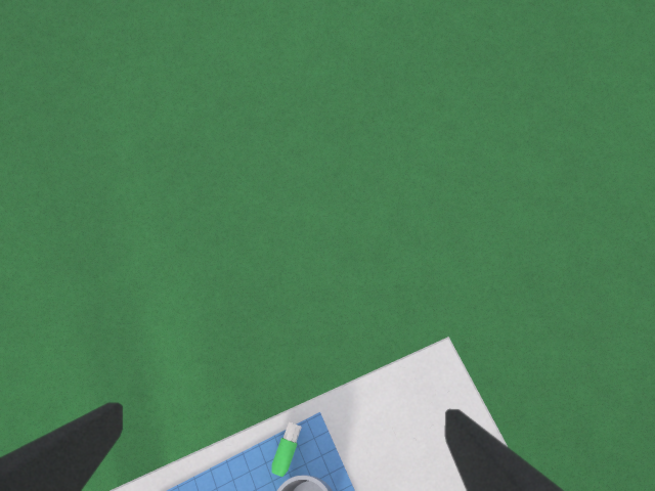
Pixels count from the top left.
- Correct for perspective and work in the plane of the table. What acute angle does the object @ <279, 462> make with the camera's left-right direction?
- Approx. 70 degrees.
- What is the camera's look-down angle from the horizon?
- Approx. 65 degrees.
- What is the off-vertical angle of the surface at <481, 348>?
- Approx. 90 degrees.
